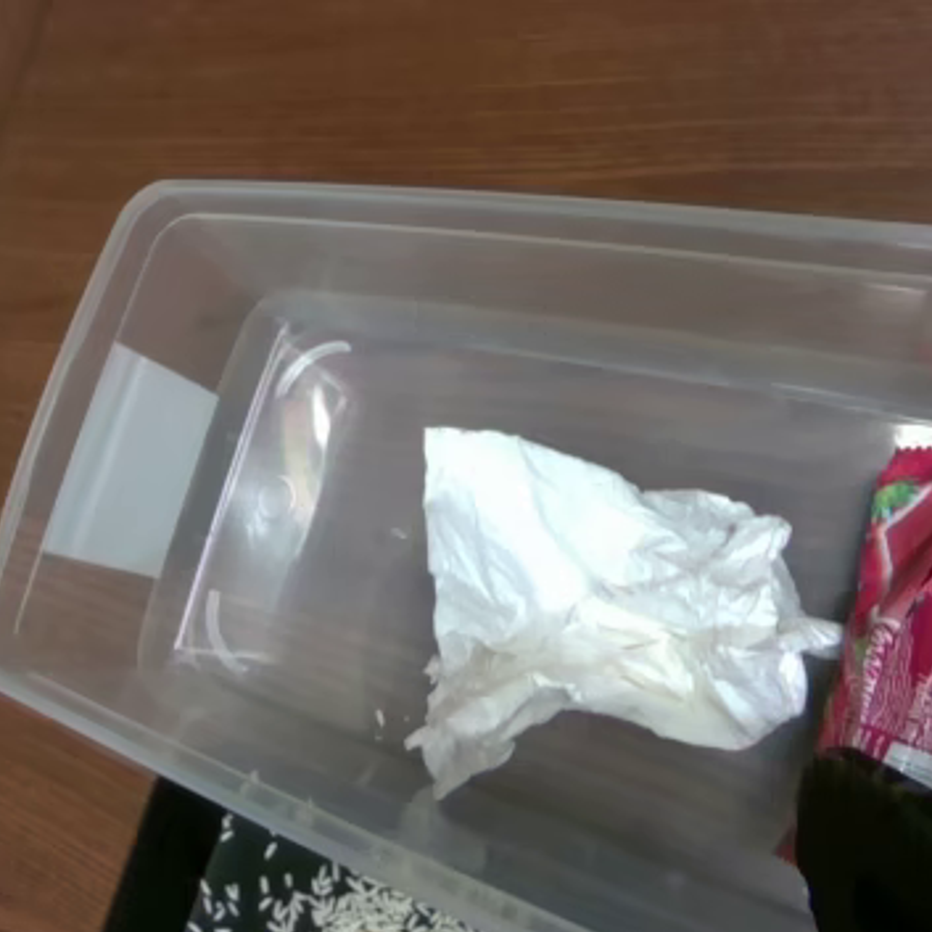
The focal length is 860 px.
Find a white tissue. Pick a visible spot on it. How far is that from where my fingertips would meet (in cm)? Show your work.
Where the fingertips would meet: pixel (385, 782), depth ~ 9.5 cm
White tissue: pixel (616, 611), depth ~ 27.1 cm
Forward = object depth - fingertip depth = 27.1 - 9.5 = 17.6 cm
Right of the fingertips ~ 7.1 cm
Down from the fingertips ~ 0.8 cm
Total distance = sqrt(forward**2 + right**2 + down**2) = sqrt(17.6**2 + 7.1**2 + 0.8**2) = 19.0 cm
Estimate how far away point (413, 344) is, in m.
0.363
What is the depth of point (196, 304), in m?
0.345
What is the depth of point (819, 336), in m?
0.265
